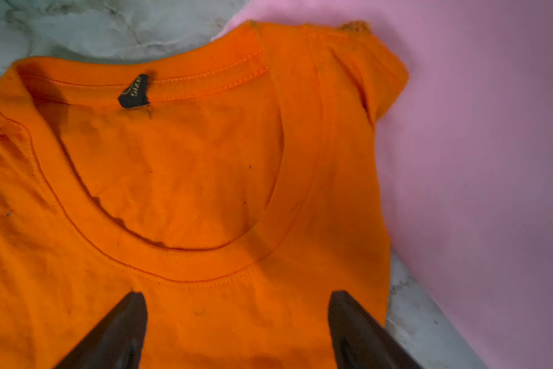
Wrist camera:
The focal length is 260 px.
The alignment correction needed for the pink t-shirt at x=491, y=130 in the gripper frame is 0.13 m to the right and 0.04 m up.
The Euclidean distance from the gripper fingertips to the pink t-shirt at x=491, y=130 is 0.15 m.
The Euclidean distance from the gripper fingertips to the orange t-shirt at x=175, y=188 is 0.07 m.
